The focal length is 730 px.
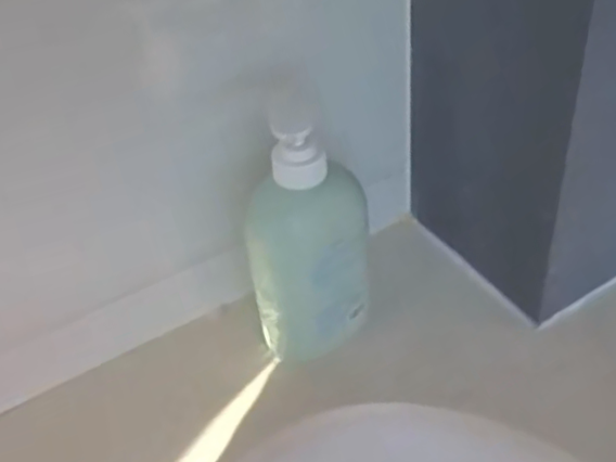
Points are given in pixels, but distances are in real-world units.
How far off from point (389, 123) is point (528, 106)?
163mm

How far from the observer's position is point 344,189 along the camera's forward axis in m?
0.493

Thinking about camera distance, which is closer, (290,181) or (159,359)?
(290,181)

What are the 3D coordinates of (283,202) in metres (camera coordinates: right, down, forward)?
(-0.016, -0.019, 0.478)

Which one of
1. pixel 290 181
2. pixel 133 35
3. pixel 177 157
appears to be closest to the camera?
pixel 290 181

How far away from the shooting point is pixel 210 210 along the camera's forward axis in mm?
569

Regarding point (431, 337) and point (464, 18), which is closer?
point (464, 18)

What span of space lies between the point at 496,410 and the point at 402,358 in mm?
76

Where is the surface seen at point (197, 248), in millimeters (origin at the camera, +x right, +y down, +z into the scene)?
(-87, 14, 579)

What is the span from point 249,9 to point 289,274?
0.257 m

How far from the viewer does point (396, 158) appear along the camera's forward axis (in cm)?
63.4

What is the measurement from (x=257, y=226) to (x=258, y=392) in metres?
0.136

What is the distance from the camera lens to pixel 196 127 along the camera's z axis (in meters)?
0.523

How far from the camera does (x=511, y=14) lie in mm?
470

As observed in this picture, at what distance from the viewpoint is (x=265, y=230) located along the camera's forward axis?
0.488 m

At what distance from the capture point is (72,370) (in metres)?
0.567

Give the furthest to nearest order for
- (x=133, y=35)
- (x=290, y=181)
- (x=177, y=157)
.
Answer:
(x=133, y=35), (x=177, y=157), (x=290, y=181)

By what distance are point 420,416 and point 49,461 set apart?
28.9 cm

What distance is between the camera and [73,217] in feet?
1.716

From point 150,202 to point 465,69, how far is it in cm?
25.1

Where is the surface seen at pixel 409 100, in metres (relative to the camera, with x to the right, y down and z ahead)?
(0.084, -0.108, 0.599)

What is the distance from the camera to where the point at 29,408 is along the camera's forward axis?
56.2 centimetres
